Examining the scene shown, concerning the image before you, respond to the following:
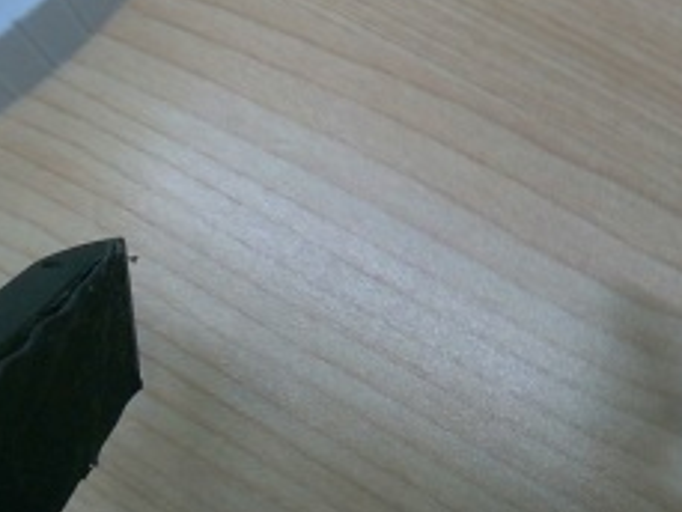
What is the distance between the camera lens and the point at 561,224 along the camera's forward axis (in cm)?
11.5

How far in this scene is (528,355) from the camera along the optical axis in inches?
4.33

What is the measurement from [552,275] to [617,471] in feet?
0.110

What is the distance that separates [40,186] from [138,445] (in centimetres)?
5.2

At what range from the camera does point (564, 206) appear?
0.116 metres

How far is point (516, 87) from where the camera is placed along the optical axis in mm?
123

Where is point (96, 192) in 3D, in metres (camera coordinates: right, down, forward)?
(-0.046, -0.012, 0.123)

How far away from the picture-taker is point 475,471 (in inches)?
4.16

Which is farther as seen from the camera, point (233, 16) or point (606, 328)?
point (233, 16)

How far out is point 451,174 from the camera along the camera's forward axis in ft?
0.392

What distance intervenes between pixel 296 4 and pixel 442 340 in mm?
74

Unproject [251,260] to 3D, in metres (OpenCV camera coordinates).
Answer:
(-0.016, 0.001, 0.117)

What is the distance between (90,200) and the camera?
123mm

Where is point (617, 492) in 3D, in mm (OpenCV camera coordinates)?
(44, 38, 103)

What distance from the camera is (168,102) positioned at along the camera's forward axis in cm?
12.7

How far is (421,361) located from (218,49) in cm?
7.3

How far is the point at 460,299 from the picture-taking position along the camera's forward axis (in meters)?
0.113

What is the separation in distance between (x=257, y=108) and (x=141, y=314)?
44 mm

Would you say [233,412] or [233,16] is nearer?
[233,412]

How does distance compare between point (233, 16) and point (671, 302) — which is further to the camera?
point (233, 16)

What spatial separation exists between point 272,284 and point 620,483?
0.218 ft
